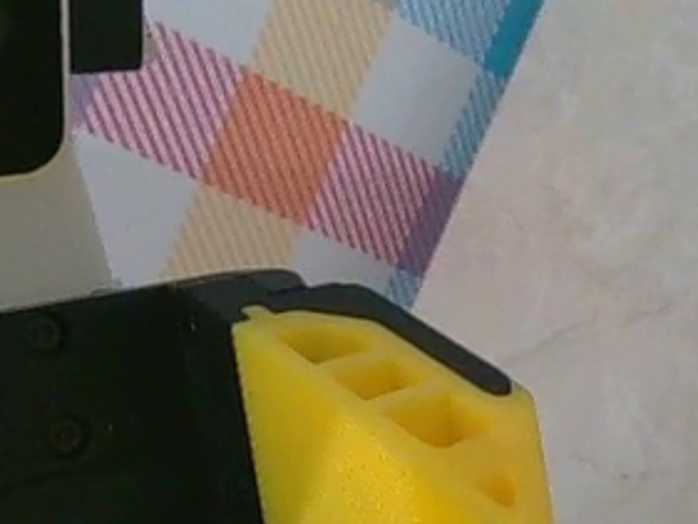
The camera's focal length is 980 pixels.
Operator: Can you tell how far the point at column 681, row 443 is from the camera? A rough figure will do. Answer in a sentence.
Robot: The distance from the camera to the point at column 681, row 443 is 0.46 metres.
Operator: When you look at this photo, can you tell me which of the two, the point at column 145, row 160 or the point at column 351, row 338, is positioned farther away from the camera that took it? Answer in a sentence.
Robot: For the point at column 145, row 160 versus the point at column 351, row 338, the deeper object is the point at column 145, row 160.
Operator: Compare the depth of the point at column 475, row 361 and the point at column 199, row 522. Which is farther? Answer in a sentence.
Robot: Comparing the point at column 199, row 522 and the point at column 475, row 361, the more distant object is the point at column 199, row 522.
